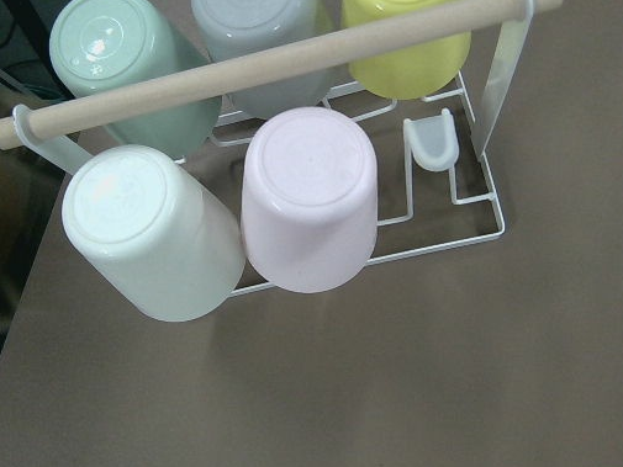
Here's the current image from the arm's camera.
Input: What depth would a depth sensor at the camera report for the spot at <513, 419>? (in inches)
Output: Along the camera's viewing axis, the spot at <513, 419> is 14.1 inches out.
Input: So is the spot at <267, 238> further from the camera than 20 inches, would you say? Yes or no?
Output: no
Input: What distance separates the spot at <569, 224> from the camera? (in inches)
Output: From where the picture was taken, the spot at <569, 224> is about 14.8 inches away.
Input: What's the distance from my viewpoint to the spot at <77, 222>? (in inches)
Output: The spot at <77, 222> appears at a camera distance of 9.7 inches.
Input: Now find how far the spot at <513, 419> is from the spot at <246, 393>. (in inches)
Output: The estimated distance from the spot at <513, 419> to the spot at <246, 393> is 6.7 inches.
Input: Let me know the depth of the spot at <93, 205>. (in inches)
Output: The z-distance from the camera to the spot at <93, 205> is 9.8 inches.
